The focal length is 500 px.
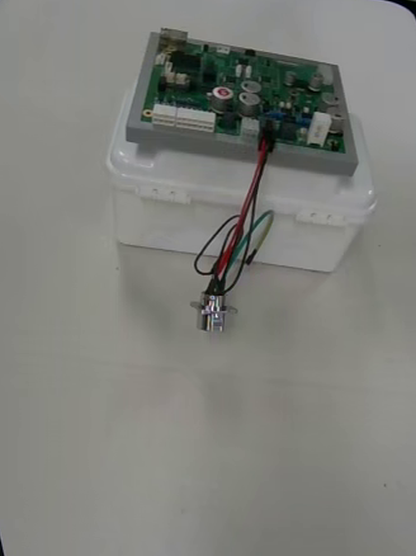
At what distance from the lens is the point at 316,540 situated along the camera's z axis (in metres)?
0.360

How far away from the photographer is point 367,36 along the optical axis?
935mm

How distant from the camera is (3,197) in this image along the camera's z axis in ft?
1.803

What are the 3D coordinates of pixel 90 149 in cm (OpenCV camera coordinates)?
(-14.0, -15.3, 61.8)

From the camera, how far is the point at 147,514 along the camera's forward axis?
0.359 metres

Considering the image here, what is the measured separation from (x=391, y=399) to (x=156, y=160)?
30.2 cm

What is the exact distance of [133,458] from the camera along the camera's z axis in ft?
1.264

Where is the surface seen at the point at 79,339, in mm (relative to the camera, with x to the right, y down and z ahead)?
(-114, 56, 448)

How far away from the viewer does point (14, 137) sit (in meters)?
0.612

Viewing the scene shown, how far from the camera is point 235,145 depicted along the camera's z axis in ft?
1.354

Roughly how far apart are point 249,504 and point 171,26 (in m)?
0.755

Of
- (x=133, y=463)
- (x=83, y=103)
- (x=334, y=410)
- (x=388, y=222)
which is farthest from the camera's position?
(x=83, y=103)

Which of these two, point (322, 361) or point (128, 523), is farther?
point (322, 361)

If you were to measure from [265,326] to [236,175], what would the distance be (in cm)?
14.6

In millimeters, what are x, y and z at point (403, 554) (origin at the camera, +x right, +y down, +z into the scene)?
(151, 214, 359)

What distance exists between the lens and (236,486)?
380mm

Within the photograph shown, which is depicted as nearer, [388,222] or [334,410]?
[334,410]

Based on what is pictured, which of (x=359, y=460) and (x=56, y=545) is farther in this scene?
(x=359, y=460)

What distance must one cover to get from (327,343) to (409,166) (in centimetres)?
34.2

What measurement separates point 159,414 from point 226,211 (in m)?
0.193

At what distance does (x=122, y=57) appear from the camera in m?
0.758

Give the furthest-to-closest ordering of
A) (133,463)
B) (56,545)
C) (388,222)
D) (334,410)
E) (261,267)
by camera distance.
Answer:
(388,222) > (261,267) > (334,410) > (133,463) > (56,545)

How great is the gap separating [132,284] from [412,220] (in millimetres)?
360
